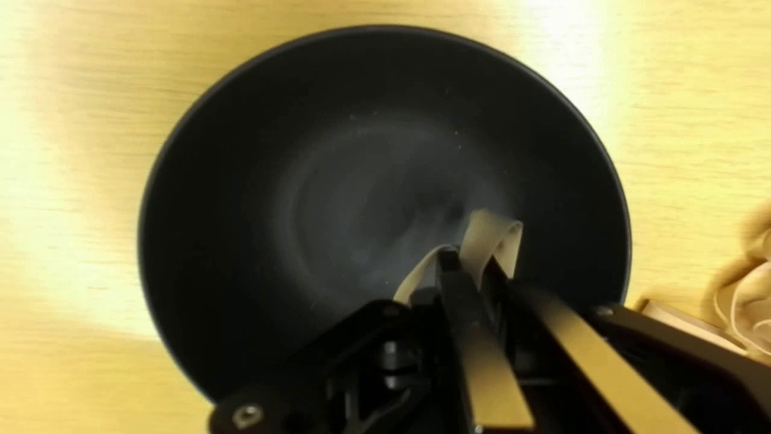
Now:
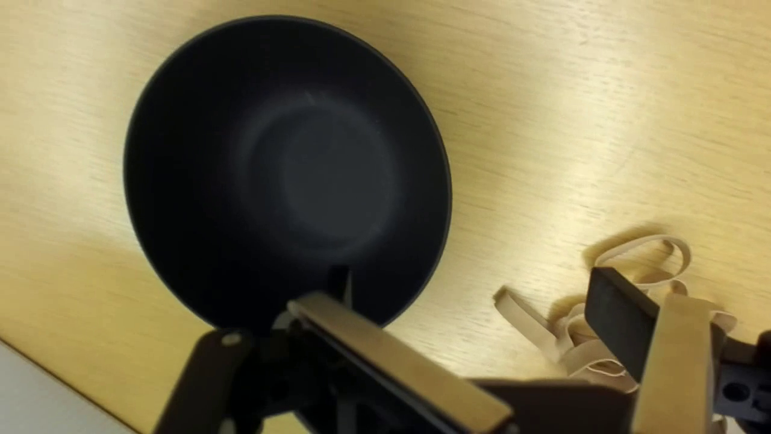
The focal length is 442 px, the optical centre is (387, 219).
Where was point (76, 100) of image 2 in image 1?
[37, 198]
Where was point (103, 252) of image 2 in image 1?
[131, 372]
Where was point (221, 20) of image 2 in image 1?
[208, 44]
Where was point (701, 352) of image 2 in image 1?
on the gripper
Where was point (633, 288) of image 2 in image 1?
on the gripper
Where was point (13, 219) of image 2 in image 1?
[2, 360]
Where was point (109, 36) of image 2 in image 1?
[56, 102]
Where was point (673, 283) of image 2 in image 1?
out of view
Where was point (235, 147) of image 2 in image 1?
[275, 213]
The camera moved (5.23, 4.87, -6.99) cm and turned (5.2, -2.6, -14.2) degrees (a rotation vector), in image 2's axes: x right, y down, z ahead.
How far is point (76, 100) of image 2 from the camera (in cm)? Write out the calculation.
Match in image 1: (37, 198)
Lens distortion: small
Corrected for the turn = (37, 198) rotated by (-5.2, 2.6, 14.2) degrees = (81, 158)
Disparity in y = 158 - 100 = 58 px
Pixels from centre = 158 - 219 = -61 px
Depth = (focal length * move down - pixels from centre * move ahead) / disparity = (442 * 4.87 - (-61) * (-6.99)) / 58 = (2152.54 - 426.39) / 58 = 1726.15 / 58 = 29.8 cm
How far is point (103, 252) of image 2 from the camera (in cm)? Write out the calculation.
Match in image 1: (131, 372)
Lens distortion: small
Corrected for the turn = (131, 372) rotated by (-5.2, 2.6, 14.2) degrees = (116, 347)
Disparity in y = 347 - 252 = 95 px
Pixels from centre = 347 - 219 = 128 px
Depth = (focal length * move down - pixels from centre * move ahead) / disparity = (442 * 4.87 - 128 * (-6.99)) / 95 = (2152.54 - (-894.72)) / 95 = 3047.26 / 95 = 32.1 cm
